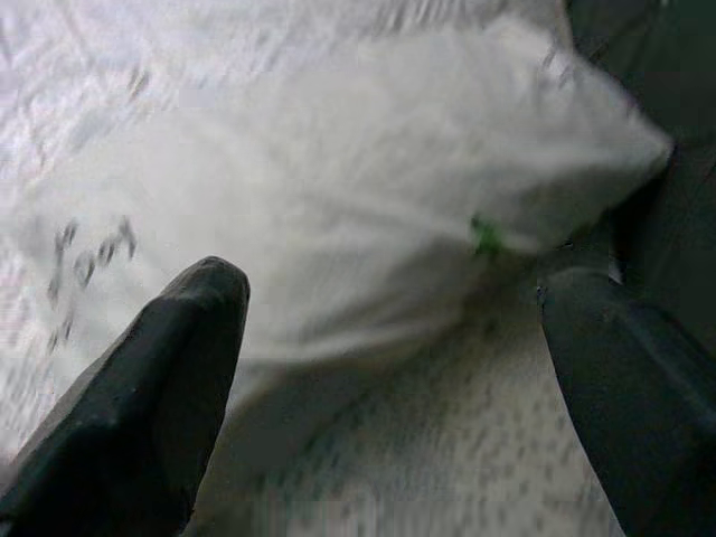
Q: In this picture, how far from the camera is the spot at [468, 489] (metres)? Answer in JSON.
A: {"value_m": 0.371}
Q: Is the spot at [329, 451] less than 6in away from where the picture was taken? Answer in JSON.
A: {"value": false}
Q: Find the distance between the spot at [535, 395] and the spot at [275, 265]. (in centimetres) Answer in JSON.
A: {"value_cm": 28.0}
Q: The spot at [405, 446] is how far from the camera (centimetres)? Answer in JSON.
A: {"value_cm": 38.6}
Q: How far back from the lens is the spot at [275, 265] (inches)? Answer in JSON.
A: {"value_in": 12.0}
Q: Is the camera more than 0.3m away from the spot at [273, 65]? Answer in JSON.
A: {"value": true}
